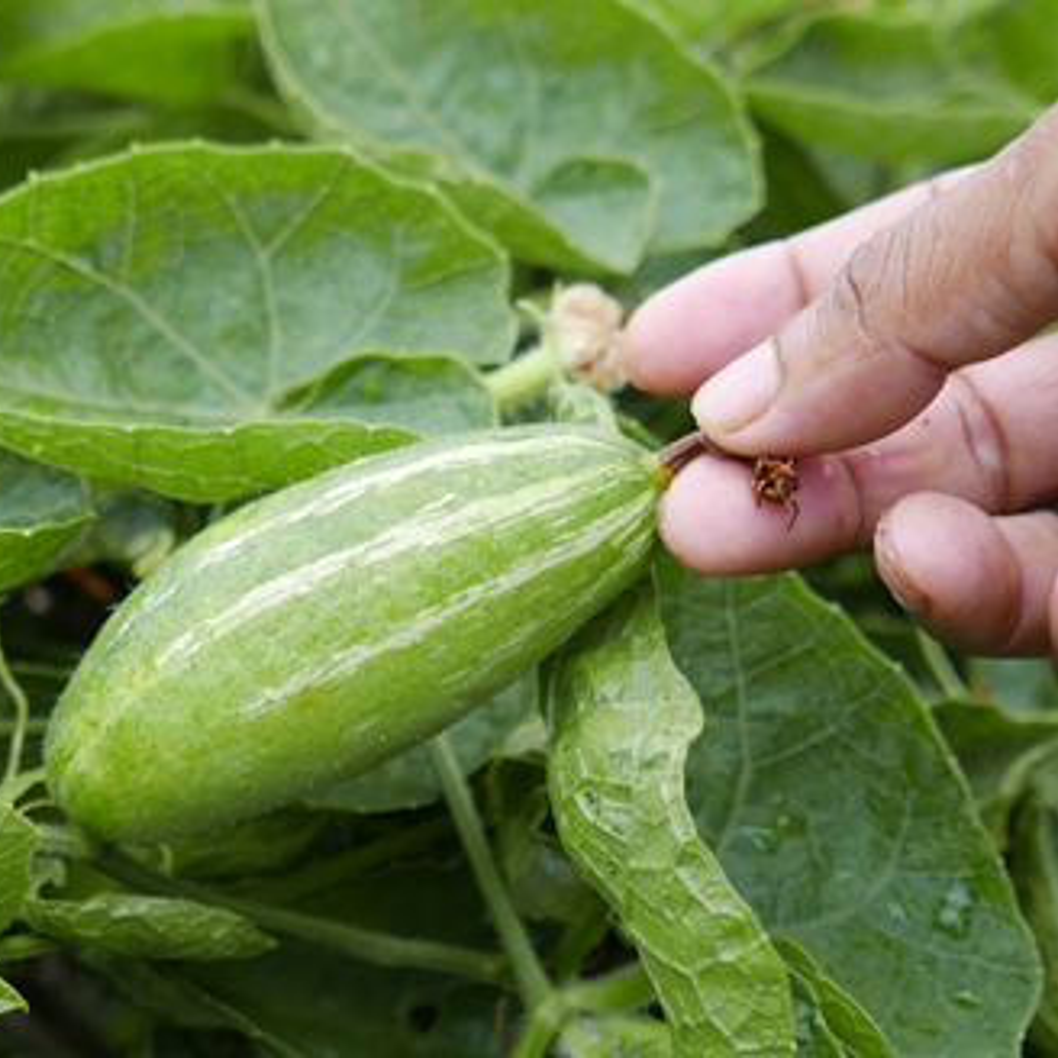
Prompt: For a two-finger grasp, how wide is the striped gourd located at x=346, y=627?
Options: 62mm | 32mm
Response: 32mm

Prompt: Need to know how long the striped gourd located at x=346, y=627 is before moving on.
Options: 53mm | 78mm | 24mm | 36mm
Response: 78mm

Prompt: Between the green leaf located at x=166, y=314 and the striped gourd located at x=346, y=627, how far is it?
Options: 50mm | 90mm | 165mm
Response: 90mm

